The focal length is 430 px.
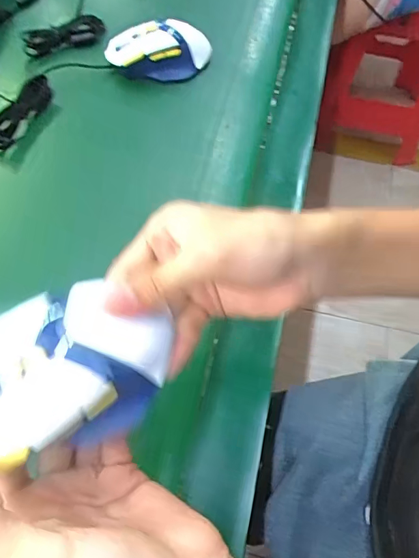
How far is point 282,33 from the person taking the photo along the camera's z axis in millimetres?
553

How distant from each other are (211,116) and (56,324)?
0.348m

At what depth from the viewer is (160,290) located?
0.211 m

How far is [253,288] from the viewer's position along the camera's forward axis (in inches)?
9.41

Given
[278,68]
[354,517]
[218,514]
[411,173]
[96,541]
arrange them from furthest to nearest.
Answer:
[411,173]
[278,68]
[354,517]
[218,514]
[96,541]

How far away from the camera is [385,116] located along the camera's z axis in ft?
4.446

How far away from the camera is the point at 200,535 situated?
0.211m

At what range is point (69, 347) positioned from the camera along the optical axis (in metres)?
0.195

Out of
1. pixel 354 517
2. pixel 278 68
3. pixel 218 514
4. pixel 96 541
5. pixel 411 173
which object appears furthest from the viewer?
pixel 411 173

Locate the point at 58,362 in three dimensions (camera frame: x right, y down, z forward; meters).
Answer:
(-0.067, 0.037, 0.192)

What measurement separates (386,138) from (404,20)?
0.418 meters

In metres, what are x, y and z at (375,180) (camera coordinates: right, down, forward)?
(0.566, -0.336, 1.467)

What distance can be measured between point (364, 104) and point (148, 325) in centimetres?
134.4

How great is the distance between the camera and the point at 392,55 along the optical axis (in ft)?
4.938

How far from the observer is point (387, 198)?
1.482m

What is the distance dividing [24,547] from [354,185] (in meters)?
1.480

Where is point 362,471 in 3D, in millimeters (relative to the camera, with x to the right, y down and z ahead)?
(137, 173, 387)

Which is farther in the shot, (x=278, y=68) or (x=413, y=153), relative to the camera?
(x=413, y=153)

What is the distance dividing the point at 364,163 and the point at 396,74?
0.456 metres

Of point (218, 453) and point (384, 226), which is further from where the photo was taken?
point (218, 453)

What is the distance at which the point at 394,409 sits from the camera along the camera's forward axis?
37.4 centimetres

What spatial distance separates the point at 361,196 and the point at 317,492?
50.08 inches

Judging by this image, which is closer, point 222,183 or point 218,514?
point 218,514
